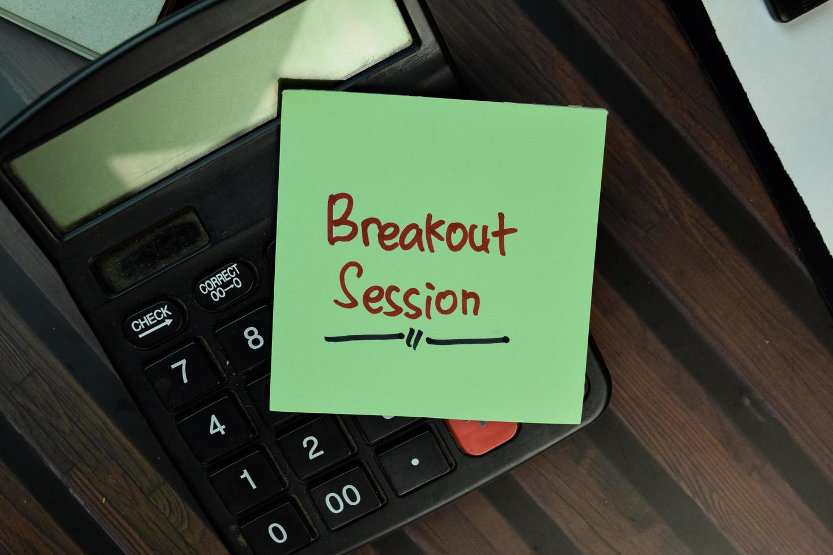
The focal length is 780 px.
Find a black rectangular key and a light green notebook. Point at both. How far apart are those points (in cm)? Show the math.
Black rectangular key: pixel (182, 375), depth ~ 18.6 cm
Light green notebook: pixel (435, 255), depth ~ 18.9 cm
Offset across the image ~ 6.7 cm
Depth offset = 18.9 - 18.6 = 0.3 cm
Total distance = sqrt(offset across the image**2 + depth offset**2) = sqrt(6.7**2 + 0.3**2) = 6.7 cm
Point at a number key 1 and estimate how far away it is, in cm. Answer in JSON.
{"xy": [246, 482], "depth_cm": 19.0}
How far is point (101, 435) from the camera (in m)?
0.224
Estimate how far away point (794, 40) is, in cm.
20.9
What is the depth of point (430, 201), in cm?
18.9
